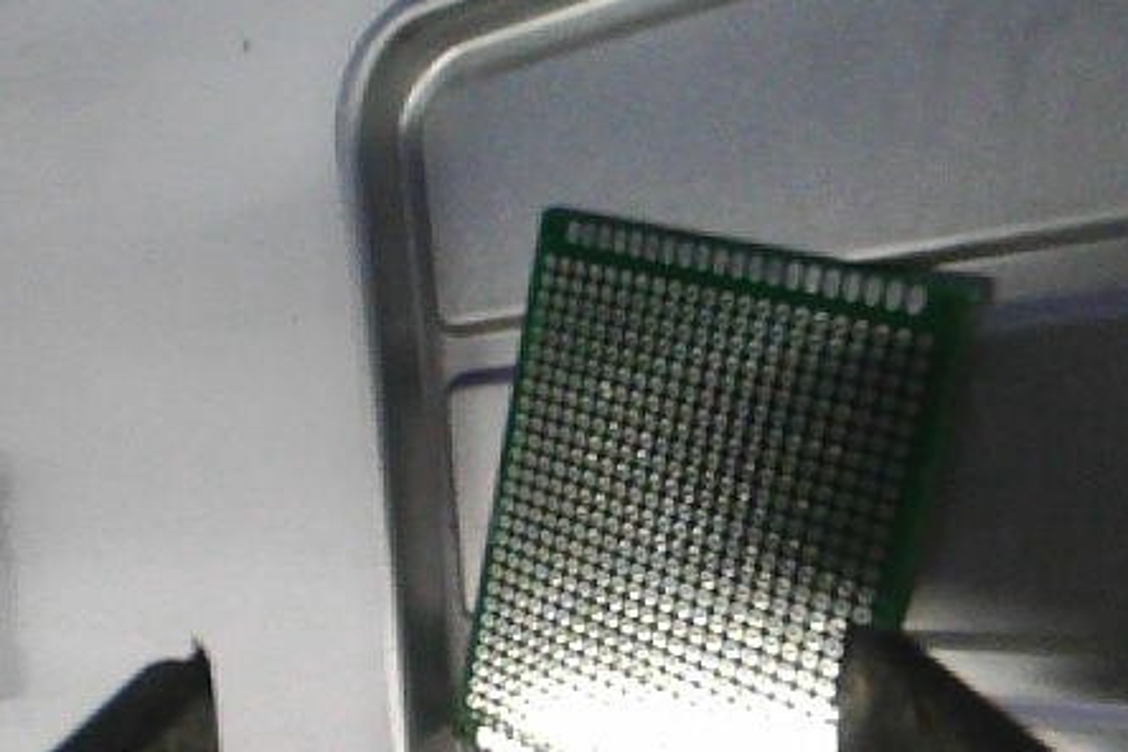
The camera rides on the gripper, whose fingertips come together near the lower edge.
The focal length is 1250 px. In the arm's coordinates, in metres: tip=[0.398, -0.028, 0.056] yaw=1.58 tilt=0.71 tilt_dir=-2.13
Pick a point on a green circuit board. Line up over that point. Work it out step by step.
Green circuit board: at (730, 407)
Going straight down, the gripper lands at: (762, 649)
Error right in the image: about -0.003 m
Error up in the image: about 0.030 m
Image right, in the arm's axes = (cos(yaw), sin(yaw)) = (cos(1.58), sin(1.58)) = (-0.009, 1.000)
Image up, in the arm's axes = (-sin(yaw), cos(yaw)) = (-1.000, -0.009)
Move = error right * image right + error up * image up = -0.003 * (-0.009, 1.000) + 0.030 * (-1.000, -0.009) = (-0.030, -0.003) m
Target = tip + move = (0.398, -0.028) + (-0.030, -0.003) = (0.368, -0.031) m
Distance to move = sqrt((-0.030)^2 + (-0.003)^2) = 0.030 m
Lined up before moving (within 0.02 m)? 0.030 >= 0.02, so no
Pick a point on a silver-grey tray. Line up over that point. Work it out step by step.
Silver-grey tray: at (1002, 47)
Going straight down, the gripper lands at: (762, 649)
Error right in the image: about 0.031 m
Error up in the image: about 0.069 m
Image right, in the arm's axes = (cos(yaw), sin(yaw)) = (cos(1.58), sin(1.58)) = (-0.009, 1.000)
Image up, in the arm's axes = (-sin(yaw), cos(yaw)) = (-1.000, -0.009)
Move = error right * image right + error up * image up = 0.031 * (-0.009, 1.000) + 0.069 * (-1.000, -0.009) = (-0.069, 0.030) m
Target = tip + move = (0.398, -0.028) + (-0.069, 0.030) = (0.329, 0.002) m
Distance to move = sqrt((-0.069)^2 + 0.030^2) = 0.075 m
Lined up before moving (within 0.02 m)? 0.075 >= 0.02, so no
